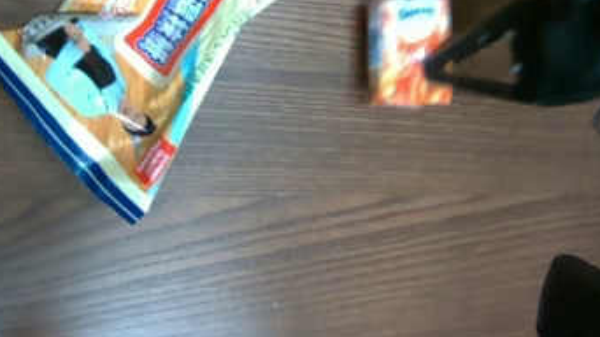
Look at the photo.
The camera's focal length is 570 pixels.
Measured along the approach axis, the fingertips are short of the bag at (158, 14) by 10.3 inches.
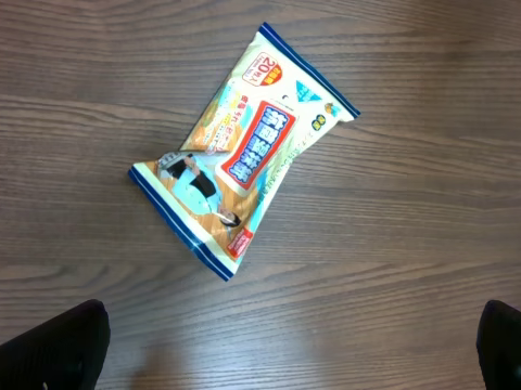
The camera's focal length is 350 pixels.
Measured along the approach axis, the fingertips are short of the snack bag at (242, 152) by 10.3 inches.
